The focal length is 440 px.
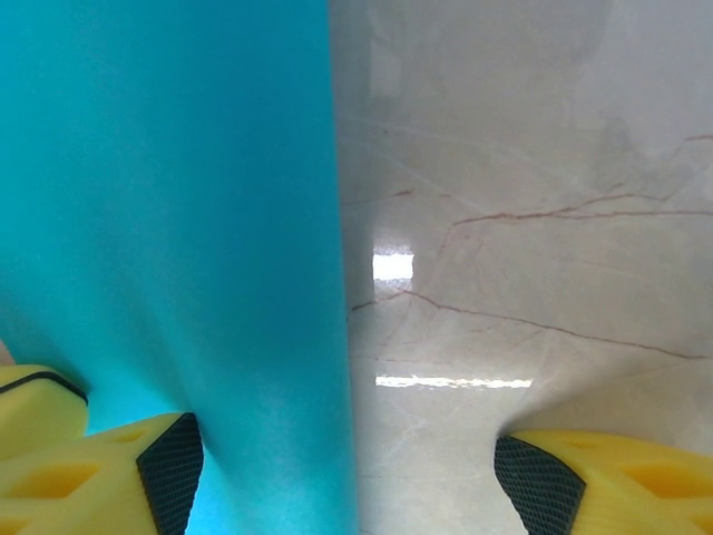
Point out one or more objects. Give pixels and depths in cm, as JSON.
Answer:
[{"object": "sheet", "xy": [168, 223], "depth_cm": 6.8}]

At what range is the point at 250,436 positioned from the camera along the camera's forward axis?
0.291 feet

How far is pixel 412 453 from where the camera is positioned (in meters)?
0.094

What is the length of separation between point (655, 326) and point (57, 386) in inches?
4.69

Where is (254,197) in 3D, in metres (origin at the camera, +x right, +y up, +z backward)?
(-0.014, 0.010, -0.062)

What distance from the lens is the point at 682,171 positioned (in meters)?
0.052

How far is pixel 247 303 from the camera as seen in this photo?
0.072m

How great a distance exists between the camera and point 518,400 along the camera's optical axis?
0.079 metres

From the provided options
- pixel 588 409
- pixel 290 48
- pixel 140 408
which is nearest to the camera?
pixel 290 48

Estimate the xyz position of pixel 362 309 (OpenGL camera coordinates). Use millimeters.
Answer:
(2, -7, -74)

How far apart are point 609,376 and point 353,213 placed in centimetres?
5.0

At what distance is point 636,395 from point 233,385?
71mm

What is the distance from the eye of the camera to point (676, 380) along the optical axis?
0.069m

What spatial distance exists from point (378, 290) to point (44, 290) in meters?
0.066

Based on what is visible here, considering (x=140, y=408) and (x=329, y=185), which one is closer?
(x=329, y=185)

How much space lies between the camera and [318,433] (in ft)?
0.286

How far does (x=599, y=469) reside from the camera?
0.064 meters

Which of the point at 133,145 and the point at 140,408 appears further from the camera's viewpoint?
the point at 140,408
